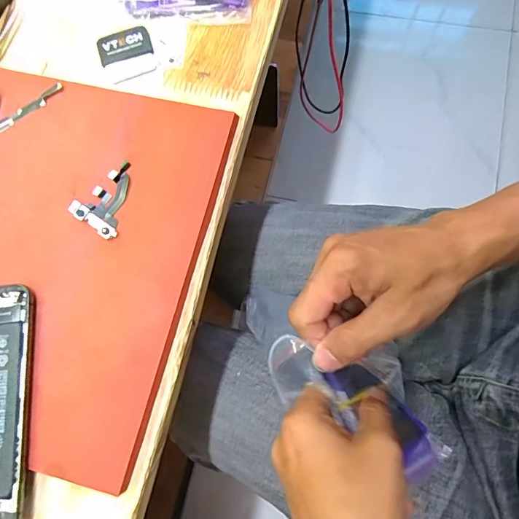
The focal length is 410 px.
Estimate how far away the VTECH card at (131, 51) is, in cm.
31.0
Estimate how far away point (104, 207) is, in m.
0.27
